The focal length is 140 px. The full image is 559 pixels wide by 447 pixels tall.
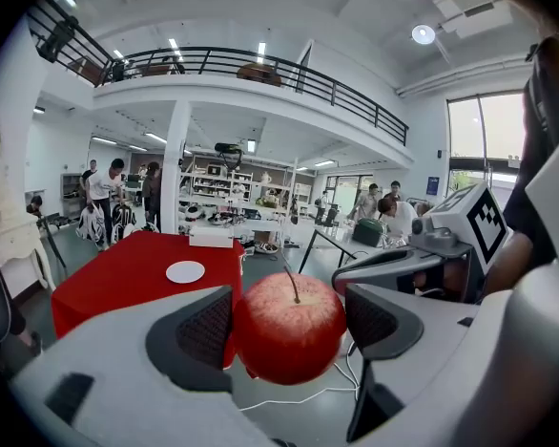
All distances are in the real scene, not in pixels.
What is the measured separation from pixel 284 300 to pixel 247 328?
25 mm

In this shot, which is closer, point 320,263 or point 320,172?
point 320,263

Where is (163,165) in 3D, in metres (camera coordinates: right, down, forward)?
(-1.880, -0.899, 1.886)

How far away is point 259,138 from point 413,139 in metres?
4.437

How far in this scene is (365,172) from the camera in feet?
15.139

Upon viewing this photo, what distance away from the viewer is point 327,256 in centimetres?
282.8

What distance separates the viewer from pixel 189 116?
6.195ft

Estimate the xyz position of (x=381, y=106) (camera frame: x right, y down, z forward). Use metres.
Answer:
(2.546, -2.964, 2.488)

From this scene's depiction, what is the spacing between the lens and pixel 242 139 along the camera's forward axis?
13.968ft

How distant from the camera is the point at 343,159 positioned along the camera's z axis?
4488 millimetres

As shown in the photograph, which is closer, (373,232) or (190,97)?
(373,232)

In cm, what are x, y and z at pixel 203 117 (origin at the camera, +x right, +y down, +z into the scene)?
(-192.1, -257.4, 285.1)

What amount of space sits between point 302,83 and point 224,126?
2.324m

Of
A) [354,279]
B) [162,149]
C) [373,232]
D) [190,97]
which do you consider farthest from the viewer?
[162,149]

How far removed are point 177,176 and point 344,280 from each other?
272.8 cm

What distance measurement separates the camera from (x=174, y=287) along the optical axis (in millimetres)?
438

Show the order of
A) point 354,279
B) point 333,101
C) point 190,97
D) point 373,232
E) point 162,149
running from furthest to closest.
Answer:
point 162,149, point 333,101, point 190,97, point 373,232, point 354,279

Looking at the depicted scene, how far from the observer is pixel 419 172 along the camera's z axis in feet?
8.684

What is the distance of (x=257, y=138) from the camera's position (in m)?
3.965

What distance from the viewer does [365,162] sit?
4316 millimetres

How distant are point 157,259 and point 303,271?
1924 mm

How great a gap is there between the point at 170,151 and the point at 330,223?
484.1cm

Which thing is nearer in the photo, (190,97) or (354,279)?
(354,279)
